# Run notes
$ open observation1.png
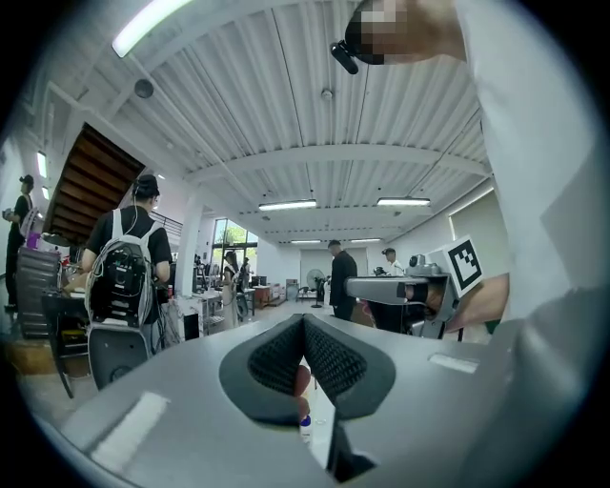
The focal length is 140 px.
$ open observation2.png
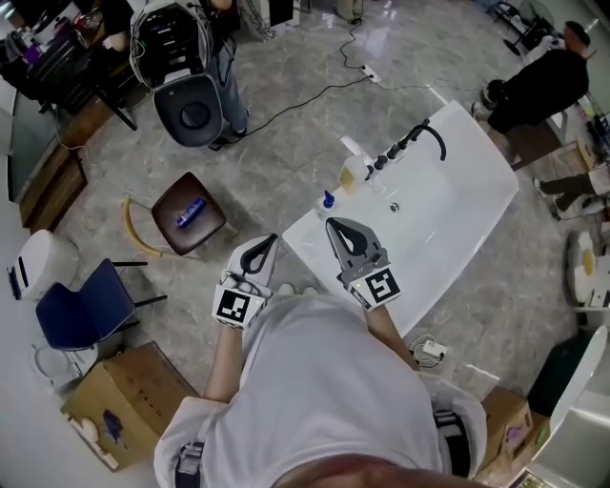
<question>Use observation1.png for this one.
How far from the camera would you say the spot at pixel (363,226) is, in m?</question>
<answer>4.57 m</answer>
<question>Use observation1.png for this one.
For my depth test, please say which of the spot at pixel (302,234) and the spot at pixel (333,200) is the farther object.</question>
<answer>the spot at pixel (302,234)</answer>
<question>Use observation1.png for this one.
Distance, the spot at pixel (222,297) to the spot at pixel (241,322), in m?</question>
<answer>1.08 m</answer>
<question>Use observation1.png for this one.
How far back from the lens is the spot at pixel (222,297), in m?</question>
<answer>2.33 m</answer>
